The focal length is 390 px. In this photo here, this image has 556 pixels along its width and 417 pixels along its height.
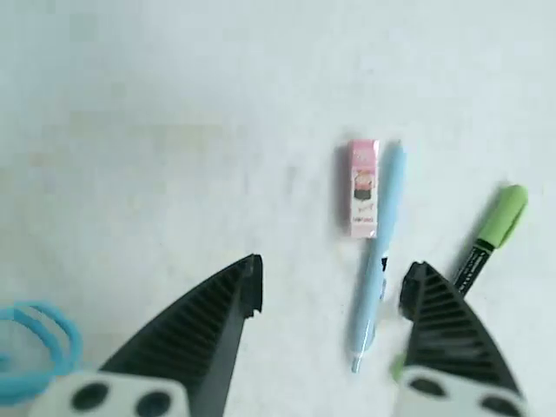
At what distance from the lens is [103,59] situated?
24.7 cm

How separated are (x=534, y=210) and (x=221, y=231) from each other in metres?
0.199

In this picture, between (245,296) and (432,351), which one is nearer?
(432,351)

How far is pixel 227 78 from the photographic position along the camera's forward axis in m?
0.249

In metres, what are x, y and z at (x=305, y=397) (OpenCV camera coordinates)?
(0.012, 0.116, 0.242)

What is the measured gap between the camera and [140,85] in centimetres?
24.6

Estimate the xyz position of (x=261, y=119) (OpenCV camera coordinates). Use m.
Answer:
(-0.015, -0.057, 0.248)

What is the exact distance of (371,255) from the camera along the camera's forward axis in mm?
242

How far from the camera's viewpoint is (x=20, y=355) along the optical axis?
9.31 inches

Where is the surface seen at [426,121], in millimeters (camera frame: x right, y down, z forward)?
(90, -56, 251)

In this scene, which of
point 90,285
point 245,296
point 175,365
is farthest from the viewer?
point 90,285

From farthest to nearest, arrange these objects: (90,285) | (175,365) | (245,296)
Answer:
(90,285), (245,296), (175,365)

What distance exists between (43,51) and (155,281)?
160 mm

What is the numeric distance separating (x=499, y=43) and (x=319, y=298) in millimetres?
202

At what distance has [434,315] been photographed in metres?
0.097

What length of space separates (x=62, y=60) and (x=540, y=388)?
1.197ft

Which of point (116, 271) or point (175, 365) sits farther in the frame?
point (116, 271)

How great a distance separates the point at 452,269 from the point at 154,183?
19.4cm

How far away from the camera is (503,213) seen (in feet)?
0.791

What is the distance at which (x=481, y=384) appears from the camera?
2.99 inches

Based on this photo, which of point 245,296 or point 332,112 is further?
point 332,112

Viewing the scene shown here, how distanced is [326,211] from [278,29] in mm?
120

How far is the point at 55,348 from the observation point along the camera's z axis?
0.235 meters
